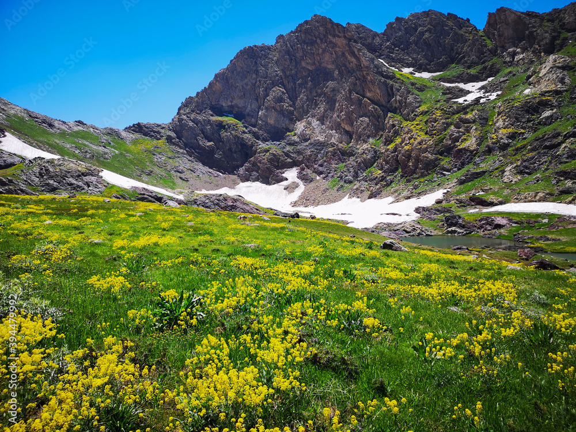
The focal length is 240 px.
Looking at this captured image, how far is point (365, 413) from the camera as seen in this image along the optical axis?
4227 millimetres

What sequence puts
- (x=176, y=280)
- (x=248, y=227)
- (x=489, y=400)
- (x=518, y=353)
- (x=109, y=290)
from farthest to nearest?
(x=248, y=227)
(x=176, y=280)
(x=109, y=290)
(x=518, y=353)
(x=489, y=400)

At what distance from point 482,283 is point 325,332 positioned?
10617 millimetres

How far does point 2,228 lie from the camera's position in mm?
16531

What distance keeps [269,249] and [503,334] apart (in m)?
13.6

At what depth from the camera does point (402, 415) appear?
4293 mm

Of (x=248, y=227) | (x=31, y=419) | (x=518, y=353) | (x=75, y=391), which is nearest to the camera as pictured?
(x=31, y=419)

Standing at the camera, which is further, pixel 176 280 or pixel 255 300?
pixel 176 280

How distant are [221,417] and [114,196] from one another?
77074 millimetres

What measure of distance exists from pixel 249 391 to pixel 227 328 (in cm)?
269

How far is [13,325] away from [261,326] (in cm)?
541

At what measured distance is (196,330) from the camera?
6684mm

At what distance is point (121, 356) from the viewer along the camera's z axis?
17.0 ft

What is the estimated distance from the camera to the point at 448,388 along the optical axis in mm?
4988

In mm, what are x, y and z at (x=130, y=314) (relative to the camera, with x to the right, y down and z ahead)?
(-4527, 2822, 6832)

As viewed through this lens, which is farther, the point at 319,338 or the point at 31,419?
the point at 319,338

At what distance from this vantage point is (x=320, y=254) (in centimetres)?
1694

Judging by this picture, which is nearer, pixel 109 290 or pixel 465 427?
pixel 465 427

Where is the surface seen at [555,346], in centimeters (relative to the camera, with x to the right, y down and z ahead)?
(701, 342, 623)

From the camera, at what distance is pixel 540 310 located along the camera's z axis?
848cm

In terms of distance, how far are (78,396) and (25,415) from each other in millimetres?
686

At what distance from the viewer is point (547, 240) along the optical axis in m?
72.3

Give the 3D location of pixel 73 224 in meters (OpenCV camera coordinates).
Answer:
(-18.56, 0.77, 20.56)
